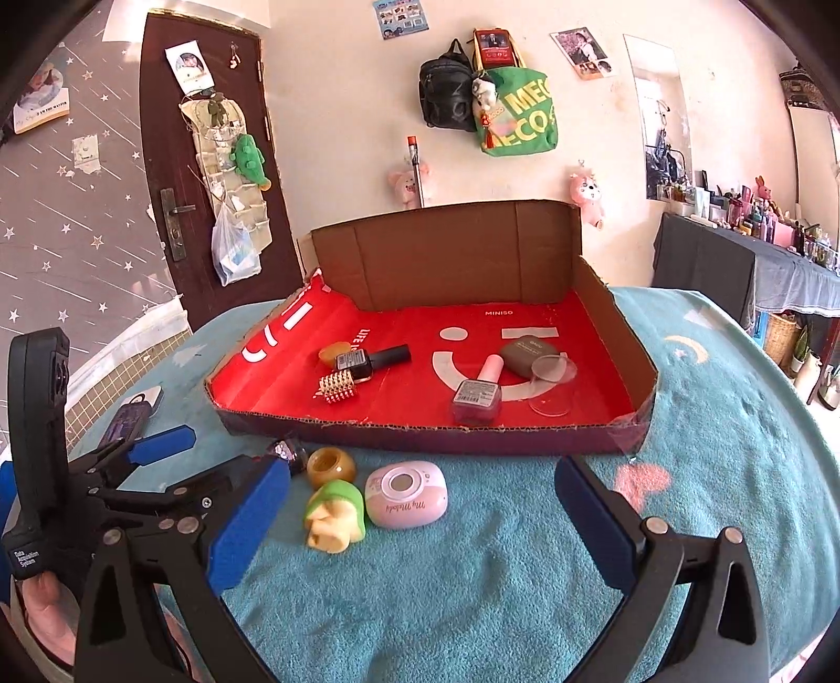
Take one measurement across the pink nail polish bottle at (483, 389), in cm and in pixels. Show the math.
True span: about 3.3 cm
Edges: (458, 388), (500, 391)
Span in the image = sqrt((500 - 458)^2 + (391 - 388)^2) = 42 px
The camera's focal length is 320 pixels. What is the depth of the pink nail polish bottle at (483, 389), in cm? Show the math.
Distance = focal length * true span / span in the image = 320 * 3.3 / 42 = 25.1 cm
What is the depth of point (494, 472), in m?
0.204
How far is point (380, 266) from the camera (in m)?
0.421
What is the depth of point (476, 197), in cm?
124.1
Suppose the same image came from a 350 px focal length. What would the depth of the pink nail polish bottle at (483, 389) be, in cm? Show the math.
Distance = focal length * true span / span in the image = 350 * 3.3 / 42 = 27.5 cm
